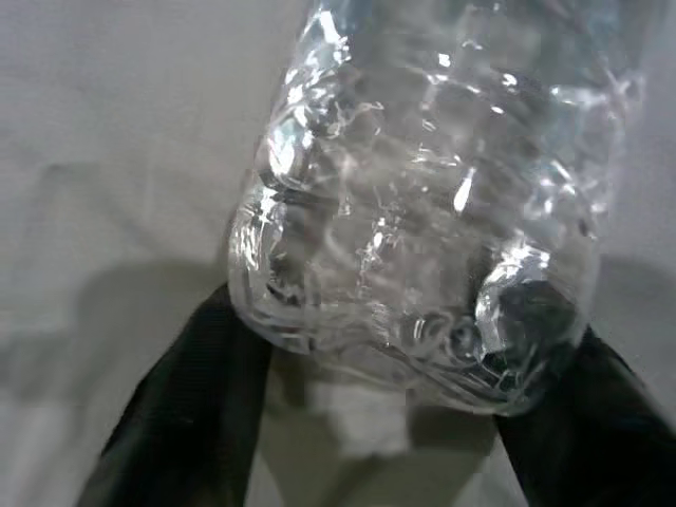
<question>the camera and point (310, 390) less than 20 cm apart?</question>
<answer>Yes</answer>
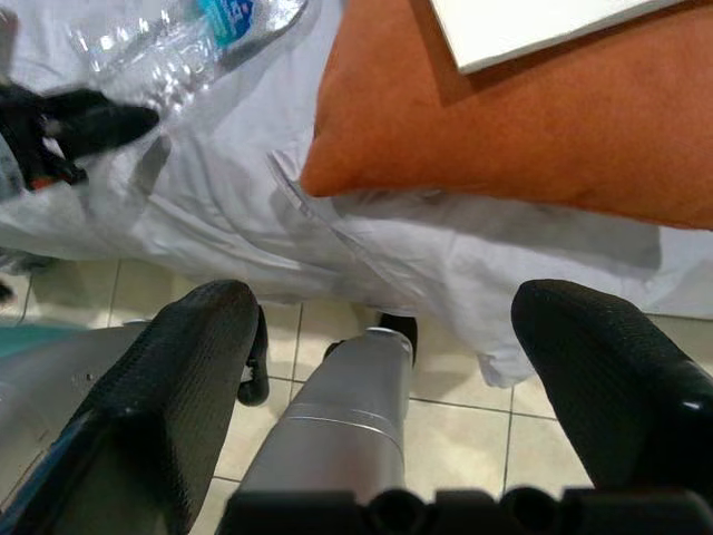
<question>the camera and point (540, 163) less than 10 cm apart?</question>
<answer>No</answer>
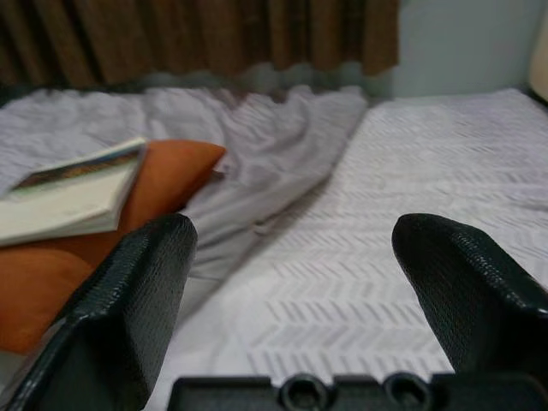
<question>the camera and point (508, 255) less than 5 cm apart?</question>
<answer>No</answer>
